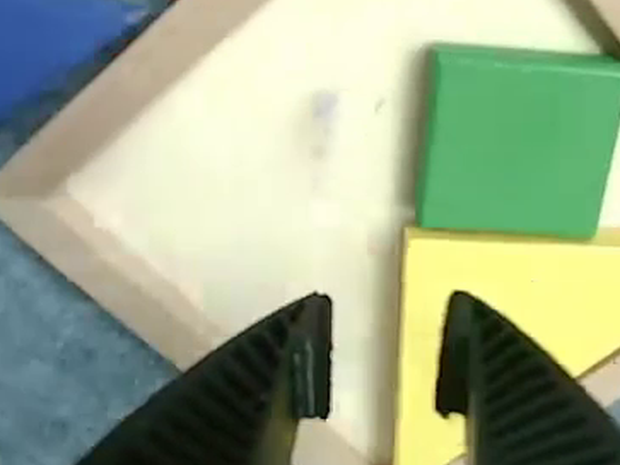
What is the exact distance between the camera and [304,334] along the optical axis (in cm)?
11.4

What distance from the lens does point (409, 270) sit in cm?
15.3

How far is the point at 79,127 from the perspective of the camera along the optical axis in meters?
0.146

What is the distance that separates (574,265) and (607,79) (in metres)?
0.039

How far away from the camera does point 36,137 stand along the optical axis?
0.484 feet

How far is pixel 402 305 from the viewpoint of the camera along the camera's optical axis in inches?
6.24

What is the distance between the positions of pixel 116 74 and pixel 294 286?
0.187 feet

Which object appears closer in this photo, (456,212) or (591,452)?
(591,452)

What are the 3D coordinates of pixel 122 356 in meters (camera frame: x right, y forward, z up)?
(-0.042, 0.181, -0.028)

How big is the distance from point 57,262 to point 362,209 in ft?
0.201

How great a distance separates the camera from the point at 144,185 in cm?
15.7

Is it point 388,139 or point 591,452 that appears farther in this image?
point 388,139

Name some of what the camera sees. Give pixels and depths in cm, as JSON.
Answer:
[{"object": "green square", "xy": [521, 141], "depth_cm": 13.7}, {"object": "square wooden tray", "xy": [130, 258], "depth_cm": 16.3}, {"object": "yellow triangle", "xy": [538, 310], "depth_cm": 15.5}]

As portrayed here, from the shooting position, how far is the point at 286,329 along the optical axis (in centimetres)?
11.5

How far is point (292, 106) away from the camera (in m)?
0.146

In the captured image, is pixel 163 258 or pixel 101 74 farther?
pixel 163 258

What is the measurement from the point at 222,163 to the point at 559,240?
0.223 feet

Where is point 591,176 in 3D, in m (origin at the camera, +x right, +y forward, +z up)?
(0.052, 0.139, 0.010)
